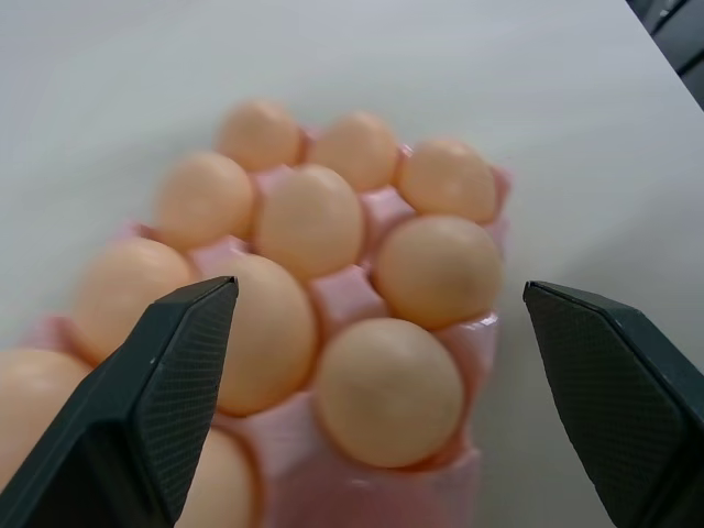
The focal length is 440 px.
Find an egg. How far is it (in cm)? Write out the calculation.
Position in the image: (389, 393)
Opposite edges: (315, 393), (462, 393)
Size in the image = 462 − 315 = 147 px
True size ≈ 3.9 cm
Distance from the camera = focal length × true size / size in the image = 440 × 3.9 / 147 = 11.7 cm
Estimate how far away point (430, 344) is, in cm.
11.8
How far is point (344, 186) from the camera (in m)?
0.171
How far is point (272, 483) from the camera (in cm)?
10.4
